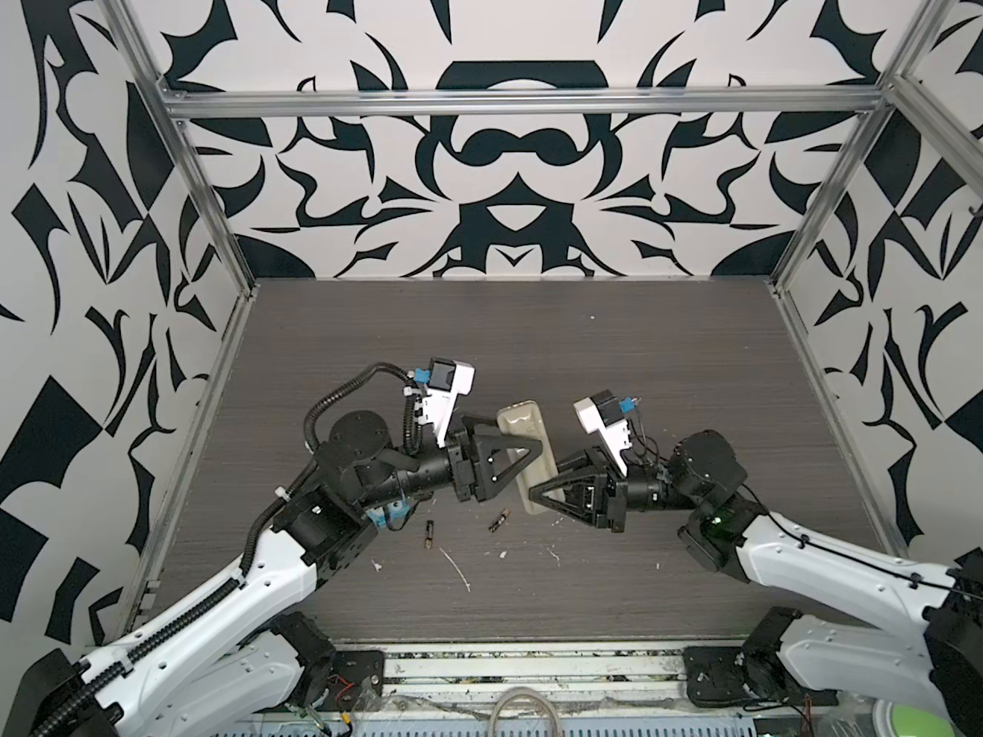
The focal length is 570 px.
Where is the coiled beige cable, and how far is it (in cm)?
(525, 689), 76.8 cm
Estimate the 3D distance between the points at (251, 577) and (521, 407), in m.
0.312
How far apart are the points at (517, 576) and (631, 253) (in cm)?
71.4
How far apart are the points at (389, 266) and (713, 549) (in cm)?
87.2
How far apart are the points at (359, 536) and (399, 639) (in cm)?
32.2
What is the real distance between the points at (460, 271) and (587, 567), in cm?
67.8
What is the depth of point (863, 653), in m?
0.557
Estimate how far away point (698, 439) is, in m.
0.603
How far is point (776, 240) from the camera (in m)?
1.196
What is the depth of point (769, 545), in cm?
57.2
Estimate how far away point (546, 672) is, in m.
0.766
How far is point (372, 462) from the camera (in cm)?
53.0
